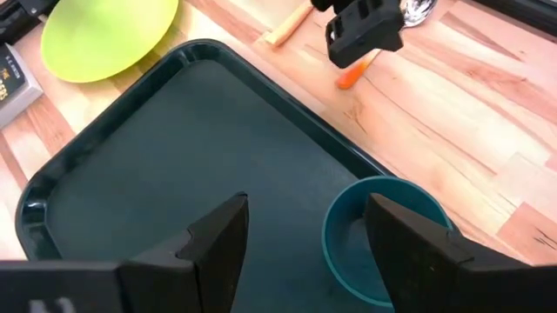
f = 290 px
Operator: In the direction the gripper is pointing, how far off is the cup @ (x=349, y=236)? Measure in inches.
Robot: 5.2 inches
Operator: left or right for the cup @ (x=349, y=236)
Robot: right
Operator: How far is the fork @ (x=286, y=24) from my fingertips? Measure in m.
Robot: 0.360 meters
